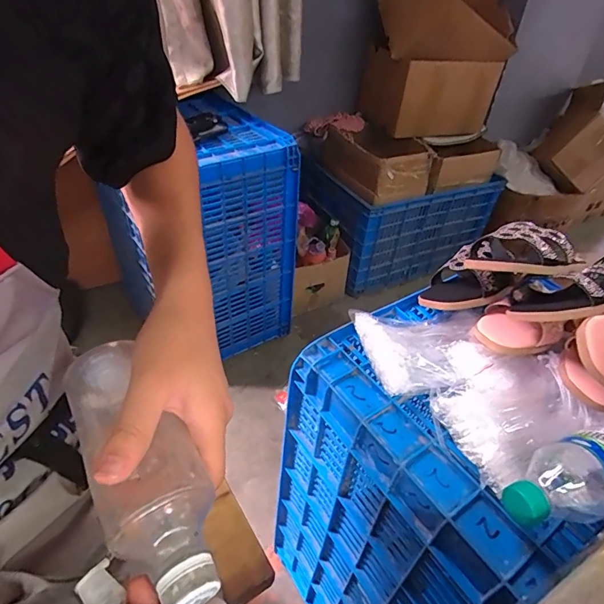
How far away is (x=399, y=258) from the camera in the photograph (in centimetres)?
171.4

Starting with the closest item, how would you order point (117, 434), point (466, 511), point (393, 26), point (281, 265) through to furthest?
1. point (117, 434)
2. point (466, 511)
3. point (281, 265)
4. point (393, 26)

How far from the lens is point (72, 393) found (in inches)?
11.89

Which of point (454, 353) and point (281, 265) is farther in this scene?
point (281, 265)

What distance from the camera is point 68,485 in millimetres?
312

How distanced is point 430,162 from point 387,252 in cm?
35.6

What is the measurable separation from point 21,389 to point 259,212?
2.911 feet

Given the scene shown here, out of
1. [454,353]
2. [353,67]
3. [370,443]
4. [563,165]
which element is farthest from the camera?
[563,165]

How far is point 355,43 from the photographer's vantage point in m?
1.66

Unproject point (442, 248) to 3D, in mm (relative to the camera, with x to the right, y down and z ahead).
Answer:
(622, -236, 1858)

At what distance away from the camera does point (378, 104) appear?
62.20 inches

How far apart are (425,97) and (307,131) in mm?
457

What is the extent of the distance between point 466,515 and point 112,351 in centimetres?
33.8

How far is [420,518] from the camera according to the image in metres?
0.41

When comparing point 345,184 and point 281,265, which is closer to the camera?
point 281,265

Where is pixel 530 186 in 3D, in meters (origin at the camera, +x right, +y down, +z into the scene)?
(0.963, -0.487, 1.770)

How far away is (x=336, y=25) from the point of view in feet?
5.54

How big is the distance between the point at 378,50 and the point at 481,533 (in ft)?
5.53

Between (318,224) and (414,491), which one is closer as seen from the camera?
(414,491)

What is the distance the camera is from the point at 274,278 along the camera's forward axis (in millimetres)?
1313

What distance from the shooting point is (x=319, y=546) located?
680mm

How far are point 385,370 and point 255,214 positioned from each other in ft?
2.44

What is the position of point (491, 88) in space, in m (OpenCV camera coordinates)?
(0.740, -0.831, 1.638)
